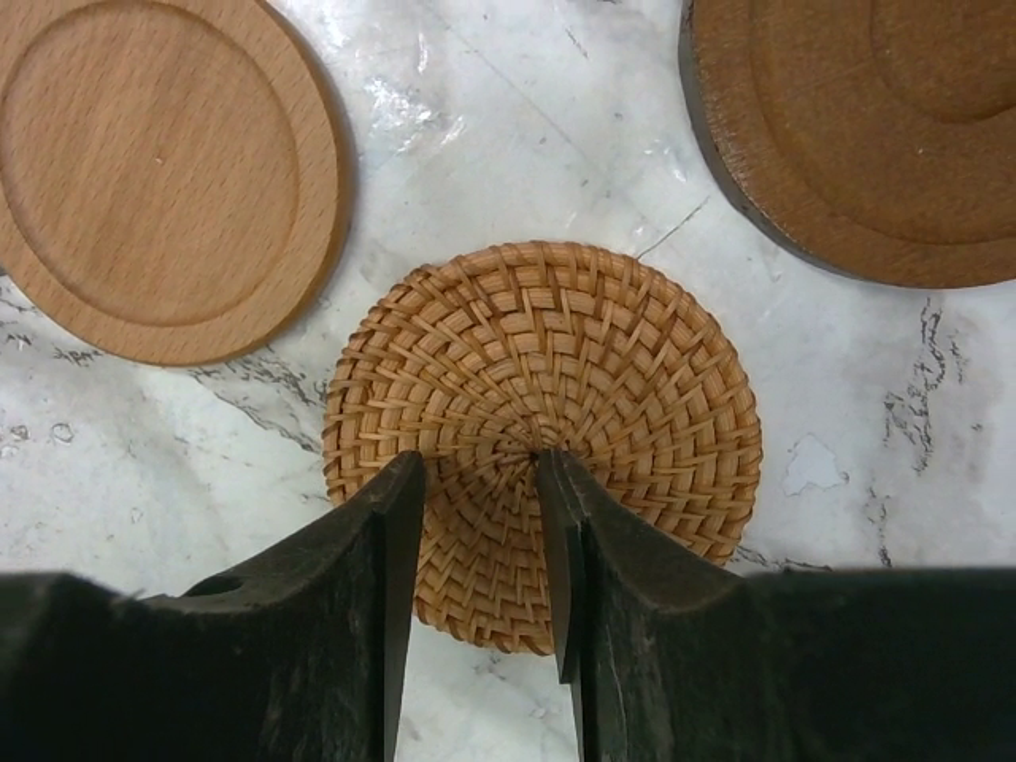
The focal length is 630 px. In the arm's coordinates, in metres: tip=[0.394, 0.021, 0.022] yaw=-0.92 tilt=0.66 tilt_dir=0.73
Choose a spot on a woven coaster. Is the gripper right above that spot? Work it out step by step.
Woven coaster: pixel (505, 353)
Going straight down, the gripper lands at: (482, 459)
Gap right in the picture ~ 0.005 m
Gap up in the picture ~ 0.026 m
Picture right, in the arm's axes = (cos(yaw), sin(yaw)) = (cos(-0.92), sin(-0.92)) = (0.606, -0.796)
Picture up, in the arm's axes = (-sin(yaw), cos(yaw)) = (0.796, 0.606)
Move = gap right * picture right + gap up * picture up = 0.005 * (0.606, -0.796) + 0.026 * (0.796, 0.606) = (0.024, 0.012) m
New position = tip + move = (0.394, 0.021) + (0.024, 0.012) = (0.418, 0.033) m
Distance to move = sqrt(0.024**2 + 0.012**2) = 0.027 m
Lined up (within 0.02 m)? 0.027 >= 0.02, so no
